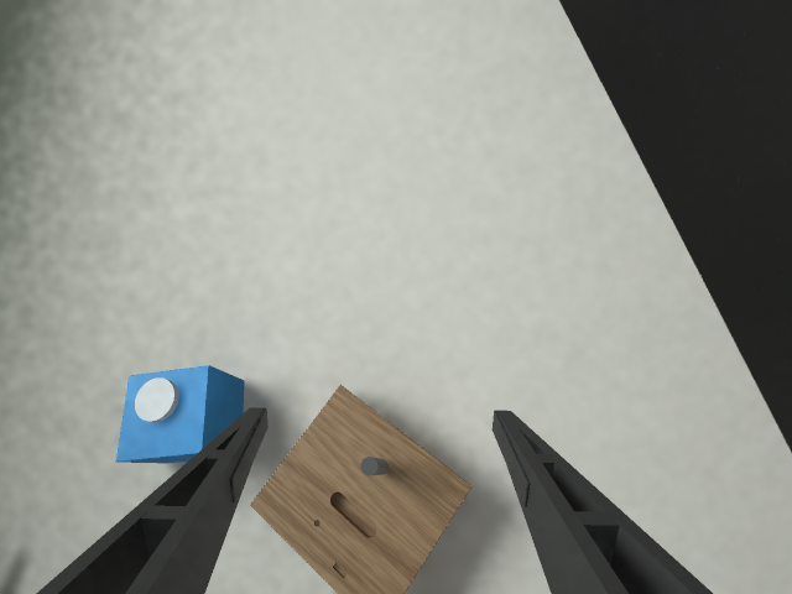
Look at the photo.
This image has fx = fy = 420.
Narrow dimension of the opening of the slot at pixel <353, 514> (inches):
0.4
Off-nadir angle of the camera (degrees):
23
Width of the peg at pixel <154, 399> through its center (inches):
1.4
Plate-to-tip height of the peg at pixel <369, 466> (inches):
2.1
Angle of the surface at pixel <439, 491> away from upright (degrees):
90
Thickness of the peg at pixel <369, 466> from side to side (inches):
0.5
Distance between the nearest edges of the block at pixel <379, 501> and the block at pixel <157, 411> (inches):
2.0
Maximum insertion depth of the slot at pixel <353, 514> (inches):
0.3
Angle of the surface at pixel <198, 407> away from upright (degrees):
89
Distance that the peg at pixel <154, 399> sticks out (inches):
0.3
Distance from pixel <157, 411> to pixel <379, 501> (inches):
7.6
